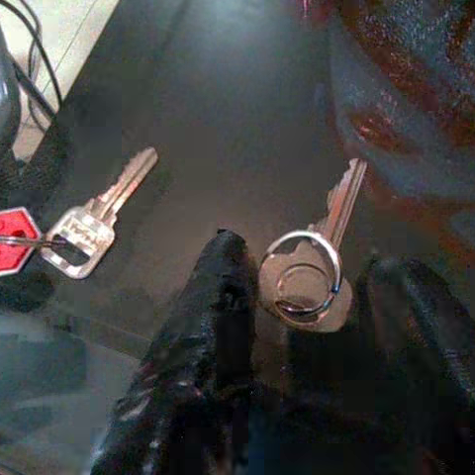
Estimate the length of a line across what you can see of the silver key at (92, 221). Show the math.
Real size ≈ 4.7 cm
Endpoints: (58, 268), (145, 150)
Size in the image = √((145 − 58)² + (268 − 150)²) = 147 px
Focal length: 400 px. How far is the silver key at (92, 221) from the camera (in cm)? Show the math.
Depth = focal length × real size ÷ size in the image = 400 × 4.7 ÷ 147 = 12.8 cm
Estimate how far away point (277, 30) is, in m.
0.154
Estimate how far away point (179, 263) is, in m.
0.126
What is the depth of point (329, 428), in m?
0.107
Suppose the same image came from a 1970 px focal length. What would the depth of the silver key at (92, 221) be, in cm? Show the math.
Depth = focal length × real size ÷ size in the image = 1970 × 4.7 ÷ 147 = 63.0 cm
